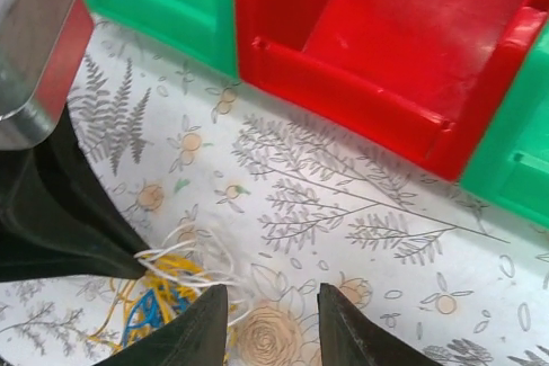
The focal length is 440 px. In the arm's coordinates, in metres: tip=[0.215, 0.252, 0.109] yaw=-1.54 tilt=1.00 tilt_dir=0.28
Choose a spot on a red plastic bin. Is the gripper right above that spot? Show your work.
Red plastic bin: at (405, 52)
Spot straight below the gripper: (338, 286)
Offset right in the picture ≈ 0.038 m
Offset up in the picture ≈ 0.121 m
Picture right, in the arm's axes = (cos(yaw), sin(yaw)) = (cos(-1.54), sin(-1.54)) = (0.031, -1.000)
Picture up, in the arm's axes = (-sin(yaw), cos(yaw)) = (1.000, 0.031)
Move = offset right * picture right + offset up * picture up = 0.038 * (0.031, -1.000) + 0.121 * (1.000, 0.031) = (0.122, -0.034) m
Goal = tip + move = (0.215, 0.252) + (0.122, -0.034) = (0.337, 0.218) m
Distance to move = sqrt(0.122^2 + (-0.034)^2) = 0.127 m
Lined up (within 0.02 m)? 0.127 >= 0.02, so no
